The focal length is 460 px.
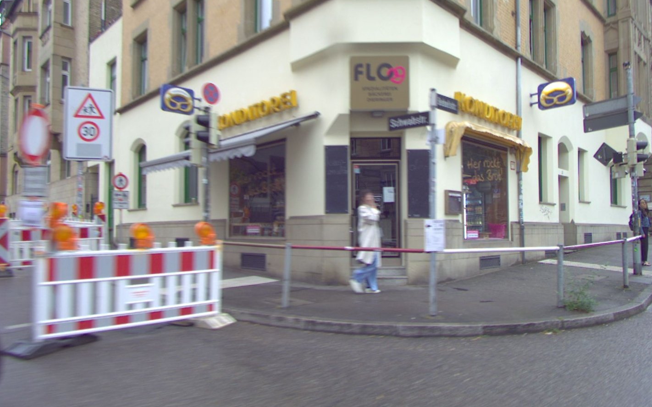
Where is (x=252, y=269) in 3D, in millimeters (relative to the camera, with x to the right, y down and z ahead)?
(-1696, 1468, 10414)

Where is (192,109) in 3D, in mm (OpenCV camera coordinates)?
(-3620, -2453, 12271)

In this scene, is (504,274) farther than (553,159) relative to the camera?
No

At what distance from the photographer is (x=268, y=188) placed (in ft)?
33.3

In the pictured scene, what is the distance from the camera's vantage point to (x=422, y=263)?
872 cm

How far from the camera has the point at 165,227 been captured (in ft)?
44.9

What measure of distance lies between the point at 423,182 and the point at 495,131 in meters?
2.48

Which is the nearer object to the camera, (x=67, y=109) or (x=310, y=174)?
(x=310, y=174)

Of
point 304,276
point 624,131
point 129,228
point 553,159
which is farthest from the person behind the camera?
point 624,131

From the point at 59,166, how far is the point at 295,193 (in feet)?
60.6

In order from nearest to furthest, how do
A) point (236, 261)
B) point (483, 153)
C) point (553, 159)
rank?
point (236, 261) → point (483, 153) → point (553, 159)

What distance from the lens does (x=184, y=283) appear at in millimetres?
8794

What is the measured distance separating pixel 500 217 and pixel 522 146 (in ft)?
5.91

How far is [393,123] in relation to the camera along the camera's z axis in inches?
259

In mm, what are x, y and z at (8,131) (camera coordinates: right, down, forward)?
(-22852, -5013, 32407)

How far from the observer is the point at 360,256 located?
768 cm

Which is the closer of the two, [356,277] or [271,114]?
[356,277]

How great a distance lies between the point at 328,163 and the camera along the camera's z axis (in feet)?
29.2

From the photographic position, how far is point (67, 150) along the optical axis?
12527mm

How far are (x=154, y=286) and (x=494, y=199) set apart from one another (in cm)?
821

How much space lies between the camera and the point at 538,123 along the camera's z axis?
1265 cm

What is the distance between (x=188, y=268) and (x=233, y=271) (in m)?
4.50

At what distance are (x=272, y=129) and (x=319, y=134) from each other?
102cm
